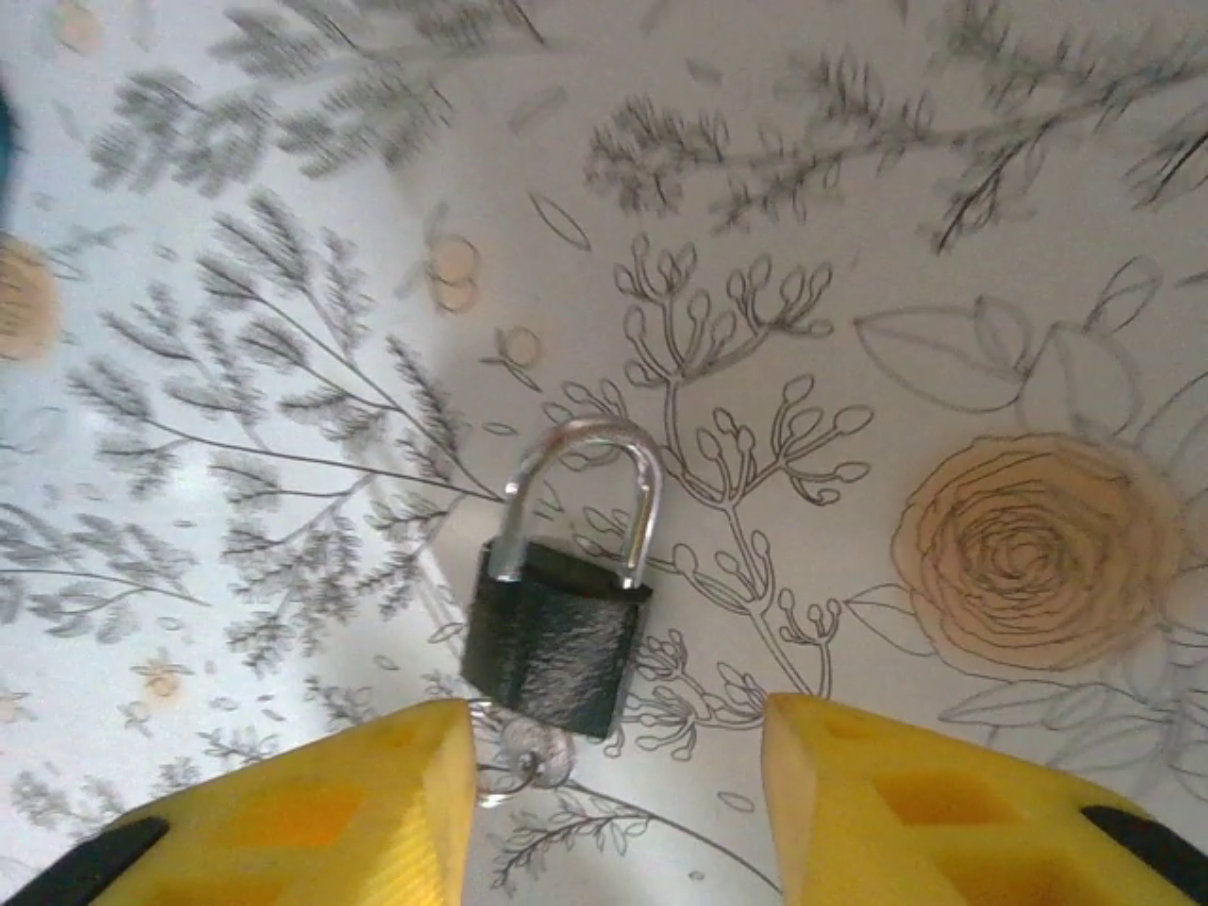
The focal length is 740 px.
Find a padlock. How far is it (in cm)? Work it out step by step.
Location: (555, 618)
Edges: (530, 716), (605, 416)
Size in pixels = sqrt((605 - 530)^2 + (716 - 416)^2) = 309 px
Physical size ≈ 5.5 cm
Distance from the camera = focal length * physical size / size in pixels = 740 * 5.5 / 309 = 13.2 cm
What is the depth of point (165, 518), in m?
0.170
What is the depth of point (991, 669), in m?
0.118
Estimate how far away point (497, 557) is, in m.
0.129
